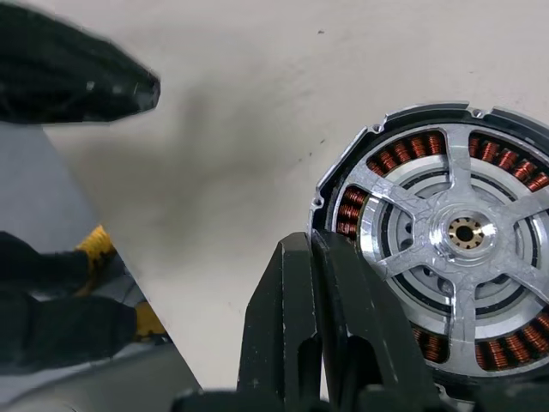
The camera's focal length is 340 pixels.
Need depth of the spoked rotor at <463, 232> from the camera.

The spoked rotor at <463, 232> sits 9.2 cm from the camera.

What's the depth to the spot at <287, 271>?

From the lens, the spot at <287, 271> is about 7.4 cm away.

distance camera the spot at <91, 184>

From where the picture was taken, the spot at <91, 184> is about 17.8 cm away.

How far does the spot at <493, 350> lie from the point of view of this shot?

The camera sees the spot at <493, 350> at a depth of 8.3 cm.

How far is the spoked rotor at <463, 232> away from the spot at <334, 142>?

In the real scene, the spoked rotor at <463, 232> and the spot at <334, 142> are separated by 8.0 cm, point to point.

